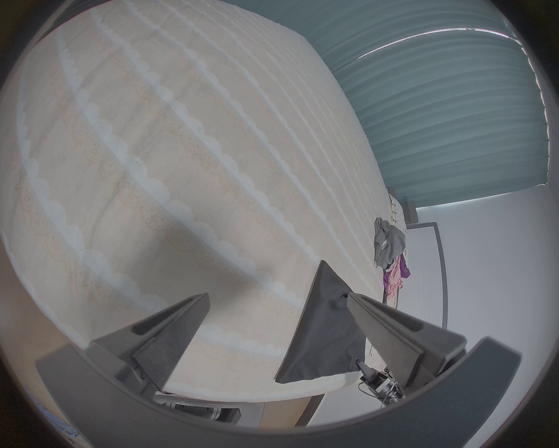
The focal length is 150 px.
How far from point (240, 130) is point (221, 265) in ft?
0.544

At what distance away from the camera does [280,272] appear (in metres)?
0.191

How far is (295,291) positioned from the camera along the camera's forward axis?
0.677 ft

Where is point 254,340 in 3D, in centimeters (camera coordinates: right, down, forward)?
(-2.9, 13.5, 14.8)

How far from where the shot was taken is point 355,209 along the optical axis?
1.389ft

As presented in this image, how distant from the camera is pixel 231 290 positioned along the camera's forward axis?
0.466ft

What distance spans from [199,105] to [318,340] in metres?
0.373

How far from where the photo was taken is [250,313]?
0.153 m

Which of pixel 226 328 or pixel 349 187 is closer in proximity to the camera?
pixel 226 328

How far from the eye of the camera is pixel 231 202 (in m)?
0.157

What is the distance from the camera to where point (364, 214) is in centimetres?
48.9

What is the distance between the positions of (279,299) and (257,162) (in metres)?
0.181

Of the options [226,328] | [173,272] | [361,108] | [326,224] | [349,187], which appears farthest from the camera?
[361,108]

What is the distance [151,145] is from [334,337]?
0.396 metres

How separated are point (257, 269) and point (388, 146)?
66.83 inches

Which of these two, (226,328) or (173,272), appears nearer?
(173,272)

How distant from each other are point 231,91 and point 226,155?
4.37 inches

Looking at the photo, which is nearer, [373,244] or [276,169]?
[276,169]

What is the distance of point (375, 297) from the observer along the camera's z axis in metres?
0.532

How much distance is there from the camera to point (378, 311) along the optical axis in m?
0.064

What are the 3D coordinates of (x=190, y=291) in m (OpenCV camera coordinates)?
(-0.078, 0.059, 0.115)

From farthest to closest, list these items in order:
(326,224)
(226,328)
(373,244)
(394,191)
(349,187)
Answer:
(394,191) > (373,244) > (349,187) > (326,224) > (226,328)

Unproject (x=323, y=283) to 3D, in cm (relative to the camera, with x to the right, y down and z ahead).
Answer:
(7.5, 10.0, 24.2)
